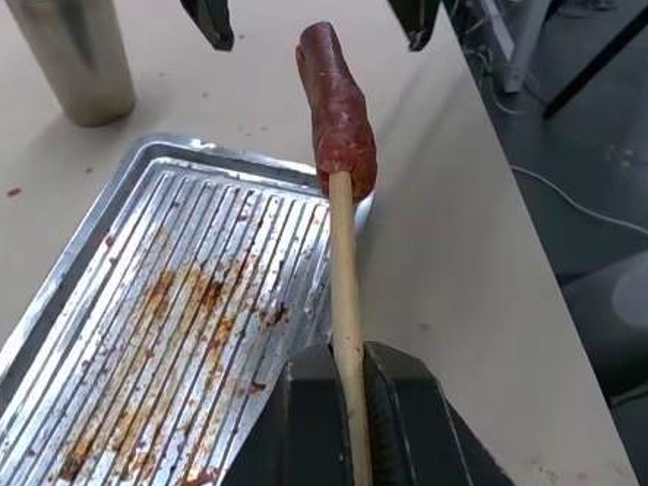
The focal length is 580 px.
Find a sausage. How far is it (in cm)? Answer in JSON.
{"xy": [343, 136], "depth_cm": 13.3}
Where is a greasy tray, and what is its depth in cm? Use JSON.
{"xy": [79, 466], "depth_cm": 22.0}
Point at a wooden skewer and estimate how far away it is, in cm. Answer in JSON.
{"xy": [345, 319], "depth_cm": 10.1}
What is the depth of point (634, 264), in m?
0.408
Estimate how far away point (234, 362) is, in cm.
24.3
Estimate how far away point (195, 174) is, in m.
0.311
